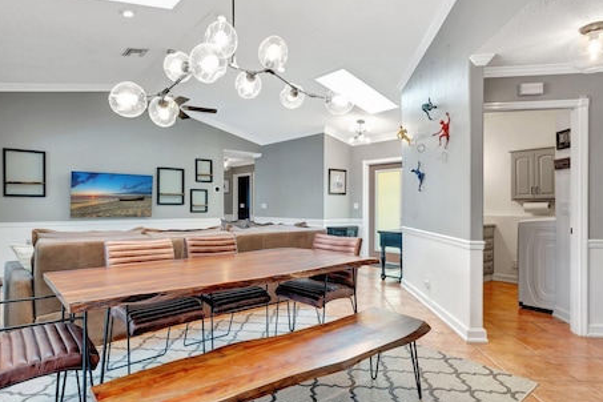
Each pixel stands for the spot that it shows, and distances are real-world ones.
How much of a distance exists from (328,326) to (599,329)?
267 centimetres

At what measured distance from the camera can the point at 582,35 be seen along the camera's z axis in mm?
2868

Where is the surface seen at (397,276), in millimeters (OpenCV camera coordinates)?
(1338, 1080, 5912)

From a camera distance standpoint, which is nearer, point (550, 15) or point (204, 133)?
point (550, 15)

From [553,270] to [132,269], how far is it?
3.96 m

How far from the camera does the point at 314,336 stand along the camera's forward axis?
2057 mm

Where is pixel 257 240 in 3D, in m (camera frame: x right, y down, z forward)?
(-0.48, 0.41, 4.17)

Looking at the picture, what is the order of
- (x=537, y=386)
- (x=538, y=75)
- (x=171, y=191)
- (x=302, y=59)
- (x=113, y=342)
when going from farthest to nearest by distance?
(x=171, y=191)
(x=302, y=59)
(x=538, y=75)
(x=113, y=342)
(x=537, y=386)

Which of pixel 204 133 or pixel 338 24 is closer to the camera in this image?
pixel 338 24

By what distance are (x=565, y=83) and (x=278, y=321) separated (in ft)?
10.5

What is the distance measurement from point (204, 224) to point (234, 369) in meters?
6.30

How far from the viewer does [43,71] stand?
5085mm

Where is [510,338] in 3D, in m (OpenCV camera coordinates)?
(1.67, 1.12, 3.45)

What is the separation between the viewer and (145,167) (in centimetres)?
699

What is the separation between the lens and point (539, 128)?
18.3 ft

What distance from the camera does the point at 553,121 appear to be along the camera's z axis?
551 cm

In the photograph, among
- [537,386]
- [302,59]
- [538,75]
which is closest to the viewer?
[537,386]

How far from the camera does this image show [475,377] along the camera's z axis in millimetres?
2637

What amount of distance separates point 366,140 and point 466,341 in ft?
15.0

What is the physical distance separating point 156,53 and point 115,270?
3.49 metres

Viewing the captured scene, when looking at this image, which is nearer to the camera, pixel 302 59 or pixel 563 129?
pixel 563 129

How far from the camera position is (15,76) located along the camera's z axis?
16.8 feet

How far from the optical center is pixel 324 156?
24.3 ft
